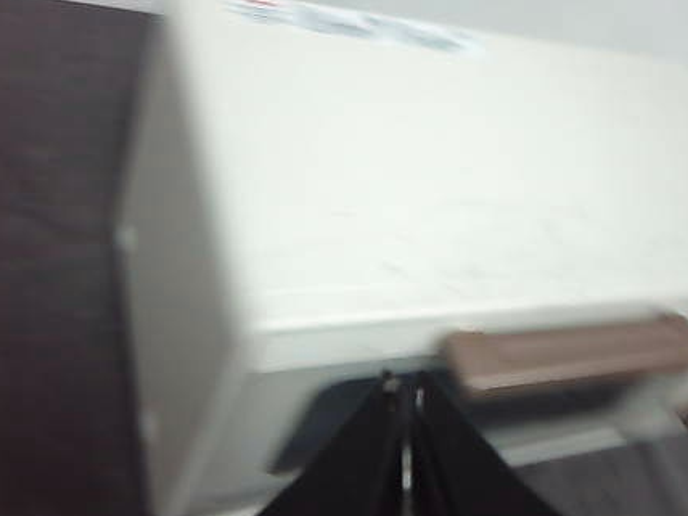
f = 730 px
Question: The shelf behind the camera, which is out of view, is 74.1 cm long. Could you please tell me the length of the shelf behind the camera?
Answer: 74.1 cm

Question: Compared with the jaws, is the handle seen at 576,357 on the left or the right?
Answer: Right.

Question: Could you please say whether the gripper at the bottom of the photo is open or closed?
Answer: Nearly or fully closed.

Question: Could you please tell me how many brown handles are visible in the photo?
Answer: There is one brown handle.

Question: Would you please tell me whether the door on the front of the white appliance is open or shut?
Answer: It looks shut.

